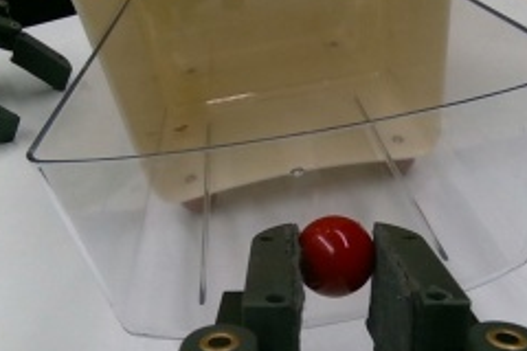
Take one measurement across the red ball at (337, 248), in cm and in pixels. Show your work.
Physical size ≈ 1.7 cm
Edge pixels: (337, 216), (337, 297)
Size in pixels = 297 − 216 = 81 px
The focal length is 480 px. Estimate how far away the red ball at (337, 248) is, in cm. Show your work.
Depth = focal length × physical size ÷ size in pixels = 480 × 1.7 ÷ 81 = 10.1 cm
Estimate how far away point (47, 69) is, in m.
0.344
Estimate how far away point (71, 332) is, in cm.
18.2
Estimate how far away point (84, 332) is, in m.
0.182
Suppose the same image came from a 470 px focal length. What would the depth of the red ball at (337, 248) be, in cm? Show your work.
Depth = focal length × physical size ÷ size in pixels = 470 × 1.7 ÷ 81 = 9.9 cm
